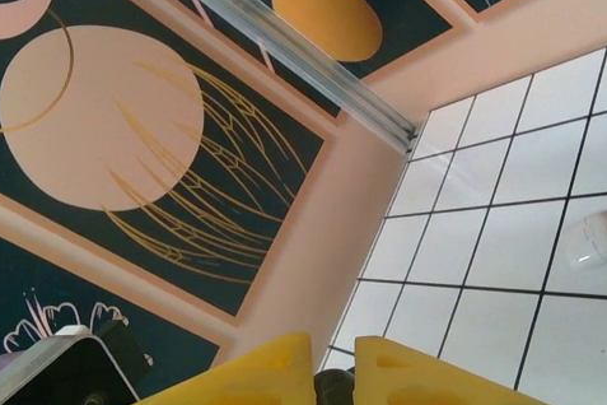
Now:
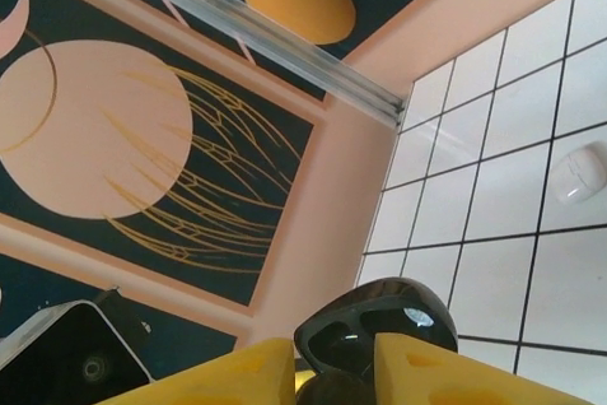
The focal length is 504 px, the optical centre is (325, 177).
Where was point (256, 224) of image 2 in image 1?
[253, 234]
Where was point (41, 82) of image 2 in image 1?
[57, 63]
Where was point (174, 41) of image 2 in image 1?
[196, 39]
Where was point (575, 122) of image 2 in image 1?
[594, 185]
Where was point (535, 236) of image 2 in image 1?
[539, 295]
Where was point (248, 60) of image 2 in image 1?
[268, 67]
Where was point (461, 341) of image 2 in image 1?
hidden
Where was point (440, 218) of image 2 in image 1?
[442, 257]
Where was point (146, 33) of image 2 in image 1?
[169, 27]
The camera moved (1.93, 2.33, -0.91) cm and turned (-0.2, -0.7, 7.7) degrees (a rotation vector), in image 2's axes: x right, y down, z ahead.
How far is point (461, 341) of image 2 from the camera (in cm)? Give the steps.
Match in image 1: hidden, so can't triangulate
Depth ≈ 48.3 cm
